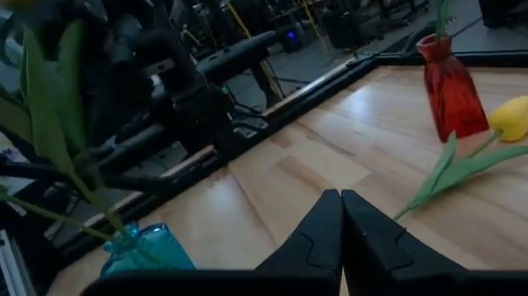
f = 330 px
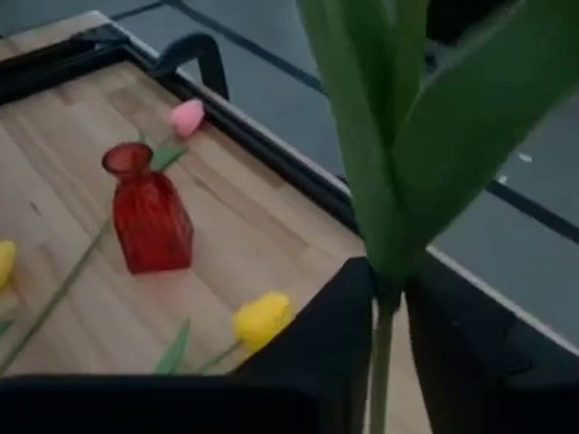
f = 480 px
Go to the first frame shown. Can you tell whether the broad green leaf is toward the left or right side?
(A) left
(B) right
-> A
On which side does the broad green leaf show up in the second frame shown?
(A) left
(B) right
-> B
